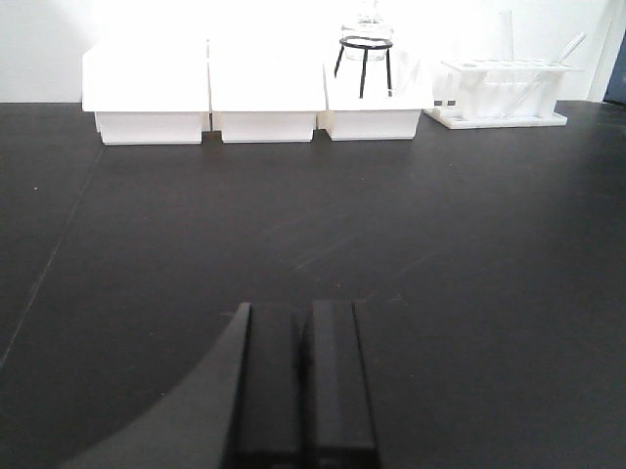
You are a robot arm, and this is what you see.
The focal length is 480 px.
The camera sees the point at 73,263 at a depth of 40.3 centimetres.
From the lens, the point at 53,386 is about 29.1 centimetres away.
Relative to the camera, the point at 535,438 sits at a depth of 27.6 centimetres.
The camera is separated from the point at 239,207 by 50.6 centimetres.
